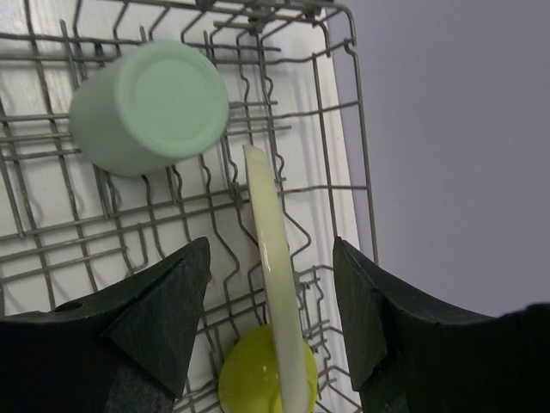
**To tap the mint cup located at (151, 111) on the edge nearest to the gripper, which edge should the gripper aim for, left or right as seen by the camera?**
right

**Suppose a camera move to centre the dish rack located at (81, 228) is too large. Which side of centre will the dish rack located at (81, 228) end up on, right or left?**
right

